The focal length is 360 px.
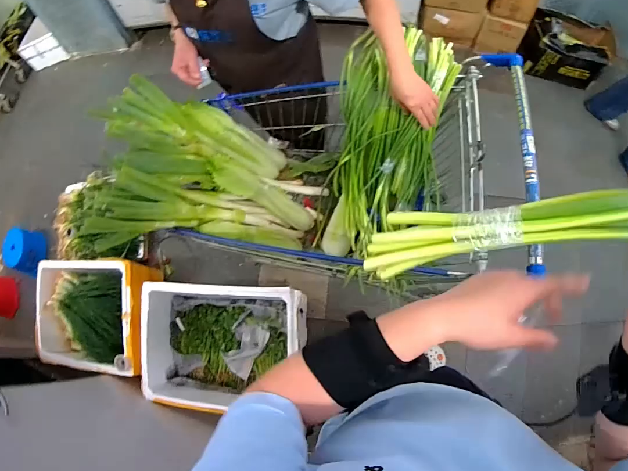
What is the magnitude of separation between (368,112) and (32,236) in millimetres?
1841

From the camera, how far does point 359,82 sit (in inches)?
29.80

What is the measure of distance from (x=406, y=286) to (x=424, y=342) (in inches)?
19.31

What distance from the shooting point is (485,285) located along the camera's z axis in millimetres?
329

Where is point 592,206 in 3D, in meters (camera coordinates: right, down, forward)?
(0.167, -0.014, 0.168)

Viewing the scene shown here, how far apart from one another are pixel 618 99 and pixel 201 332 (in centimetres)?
258.0

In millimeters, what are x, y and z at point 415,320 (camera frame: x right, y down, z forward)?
(100, 87, 346)

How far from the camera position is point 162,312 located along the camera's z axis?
4.257 ft

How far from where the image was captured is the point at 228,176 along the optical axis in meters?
0.87

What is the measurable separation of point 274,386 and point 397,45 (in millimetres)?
637

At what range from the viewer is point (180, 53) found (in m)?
0.68

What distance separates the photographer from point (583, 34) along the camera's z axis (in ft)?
5.12

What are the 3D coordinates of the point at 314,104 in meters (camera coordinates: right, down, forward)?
(-0.005, -0.338, 0.889)

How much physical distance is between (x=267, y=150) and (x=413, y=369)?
2.611 feet

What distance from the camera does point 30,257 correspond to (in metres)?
1.48

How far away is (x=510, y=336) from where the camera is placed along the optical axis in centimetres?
30.1

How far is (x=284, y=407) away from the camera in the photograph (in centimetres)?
33.6
